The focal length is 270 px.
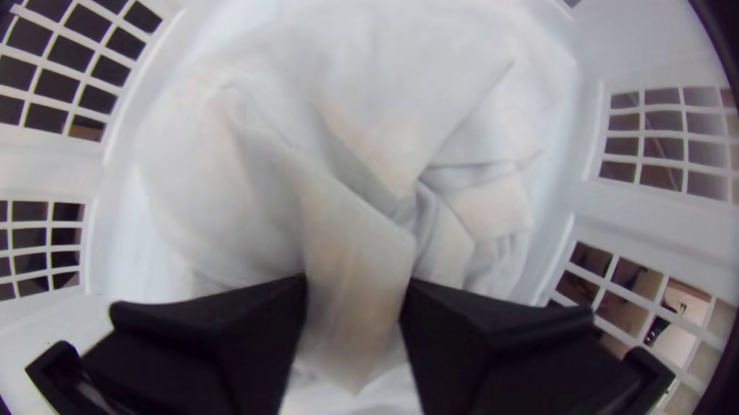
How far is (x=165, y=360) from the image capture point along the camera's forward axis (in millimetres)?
35

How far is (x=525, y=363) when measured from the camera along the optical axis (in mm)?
36

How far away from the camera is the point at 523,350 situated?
0.04m
